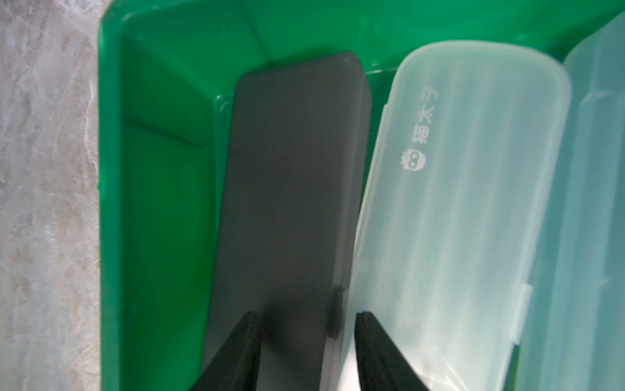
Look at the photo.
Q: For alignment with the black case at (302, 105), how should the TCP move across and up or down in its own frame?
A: 0.1 inches to the left, 3.0 inches up
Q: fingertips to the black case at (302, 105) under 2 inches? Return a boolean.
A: False
